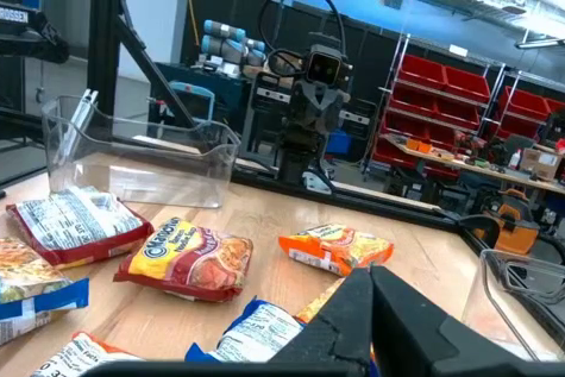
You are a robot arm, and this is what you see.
Q: Give the horizontal offset in the image from the fingertips to the orange Maruchan noodle packet near <336, 249>. Report lengths in cm.
A: left: 0.3
Q: Along the approach direction, how far must the gripper still advance to reach the orange Maruchan noodle packet near <336, 249>? Report lengths in cm.
A: 34.6
